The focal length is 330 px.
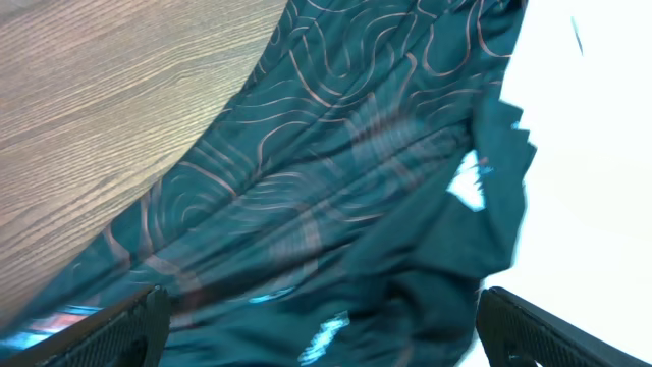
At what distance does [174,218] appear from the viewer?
1.232 feet

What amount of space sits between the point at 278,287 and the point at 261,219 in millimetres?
76

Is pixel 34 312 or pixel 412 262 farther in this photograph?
pixel 34 312

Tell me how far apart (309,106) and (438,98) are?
145mm

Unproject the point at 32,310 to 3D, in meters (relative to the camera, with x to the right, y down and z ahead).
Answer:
(-0.335, 0.148, 0.377)

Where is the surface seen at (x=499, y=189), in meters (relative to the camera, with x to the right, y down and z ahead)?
(0.187, 0.007, 0.348)

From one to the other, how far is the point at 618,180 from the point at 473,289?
0.187m

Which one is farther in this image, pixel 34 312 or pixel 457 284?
pixel 34 312

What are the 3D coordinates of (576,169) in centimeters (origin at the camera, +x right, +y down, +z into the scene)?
(26.5, -1.3, 34.2)

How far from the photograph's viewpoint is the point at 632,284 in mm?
326

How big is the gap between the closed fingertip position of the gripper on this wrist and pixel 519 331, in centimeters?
4.9

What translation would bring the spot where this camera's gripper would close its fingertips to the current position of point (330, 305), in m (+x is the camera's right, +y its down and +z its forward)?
(0.008, 0.096, 0.256)

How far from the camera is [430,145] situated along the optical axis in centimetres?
36.5

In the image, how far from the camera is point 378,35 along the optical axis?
38.1 cm

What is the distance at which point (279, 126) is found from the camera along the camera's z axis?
38.0cm

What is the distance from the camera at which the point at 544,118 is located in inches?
13.89

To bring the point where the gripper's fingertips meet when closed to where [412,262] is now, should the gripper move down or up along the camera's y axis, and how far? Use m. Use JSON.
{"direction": "down", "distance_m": 0.049}

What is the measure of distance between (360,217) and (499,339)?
27.6 centimetres

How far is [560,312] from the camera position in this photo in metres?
0.326

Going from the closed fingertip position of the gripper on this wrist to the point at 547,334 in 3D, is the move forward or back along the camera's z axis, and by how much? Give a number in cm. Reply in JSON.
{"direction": "back", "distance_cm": 2.8}

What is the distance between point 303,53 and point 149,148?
0.214 m

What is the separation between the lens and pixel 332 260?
13.99 inches

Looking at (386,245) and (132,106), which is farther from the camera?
(132,106)

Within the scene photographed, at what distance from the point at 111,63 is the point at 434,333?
1.606 ft

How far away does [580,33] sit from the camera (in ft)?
1.179
